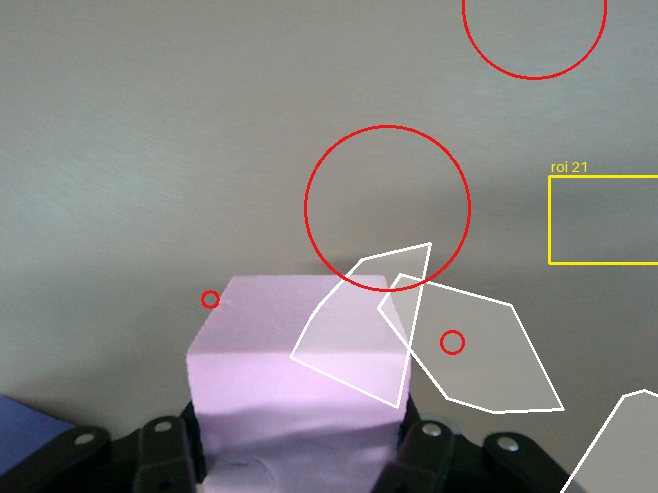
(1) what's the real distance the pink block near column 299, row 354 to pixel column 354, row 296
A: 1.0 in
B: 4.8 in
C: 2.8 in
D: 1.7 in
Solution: D
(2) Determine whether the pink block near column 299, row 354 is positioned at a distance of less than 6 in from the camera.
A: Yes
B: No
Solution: A
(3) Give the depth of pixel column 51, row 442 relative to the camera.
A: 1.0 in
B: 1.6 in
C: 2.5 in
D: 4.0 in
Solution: D
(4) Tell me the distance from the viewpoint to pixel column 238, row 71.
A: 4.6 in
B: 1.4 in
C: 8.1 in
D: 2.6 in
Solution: C
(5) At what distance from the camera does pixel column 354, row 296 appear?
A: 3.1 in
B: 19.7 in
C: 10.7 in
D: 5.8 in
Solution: D
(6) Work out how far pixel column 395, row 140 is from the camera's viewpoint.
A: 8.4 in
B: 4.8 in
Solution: A
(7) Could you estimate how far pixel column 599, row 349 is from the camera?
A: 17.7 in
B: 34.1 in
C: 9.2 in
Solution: C
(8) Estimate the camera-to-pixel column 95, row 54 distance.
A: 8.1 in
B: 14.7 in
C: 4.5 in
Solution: A
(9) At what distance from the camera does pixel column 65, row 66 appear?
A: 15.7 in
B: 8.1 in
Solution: B
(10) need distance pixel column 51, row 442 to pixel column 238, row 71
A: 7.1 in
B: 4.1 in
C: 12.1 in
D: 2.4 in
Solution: A
